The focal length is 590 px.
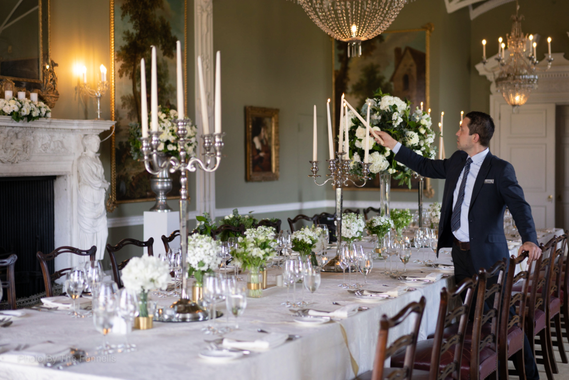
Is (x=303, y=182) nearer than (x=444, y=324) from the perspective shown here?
No

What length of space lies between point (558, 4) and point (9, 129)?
8.81 metres

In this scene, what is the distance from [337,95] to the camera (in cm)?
1081

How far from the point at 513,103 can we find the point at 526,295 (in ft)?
17.6

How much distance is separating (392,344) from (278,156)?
7.97 metres

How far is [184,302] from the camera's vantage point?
9.22 feet

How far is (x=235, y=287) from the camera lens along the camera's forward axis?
241 centimetres

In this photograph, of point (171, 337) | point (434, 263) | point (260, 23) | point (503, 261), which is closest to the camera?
point (171, 337)

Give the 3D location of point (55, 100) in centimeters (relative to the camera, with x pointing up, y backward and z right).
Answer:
(97, -643, -249)

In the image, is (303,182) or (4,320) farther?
(303,182)

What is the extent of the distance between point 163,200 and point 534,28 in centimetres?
828

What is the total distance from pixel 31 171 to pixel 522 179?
8.00 meters

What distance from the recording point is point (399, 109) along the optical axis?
16.7ft

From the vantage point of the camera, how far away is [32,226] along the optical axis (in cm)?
648

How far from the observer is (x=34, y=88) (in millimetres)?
6250

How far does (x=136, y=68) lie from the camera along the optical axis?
24.5 ft

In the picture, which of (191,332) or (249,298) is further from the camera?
(249,298)

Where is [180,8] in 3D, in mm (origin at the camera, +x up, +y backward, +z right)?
(2470, -8070, -1421)

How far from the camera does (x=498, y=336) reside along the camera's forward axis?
356 centimetres

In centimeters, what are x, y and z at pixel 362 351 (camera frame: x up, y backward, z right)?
(-79, -291, 38)

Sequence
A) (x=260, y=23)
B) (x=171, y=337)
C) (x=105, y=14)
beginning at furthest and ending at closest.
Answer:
(x=260, y=23) → (x=105, y=14) → (x=171, y=337)

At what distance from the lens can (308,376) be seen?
2.47 m

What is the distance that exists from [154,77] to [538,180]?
9295 millimetres
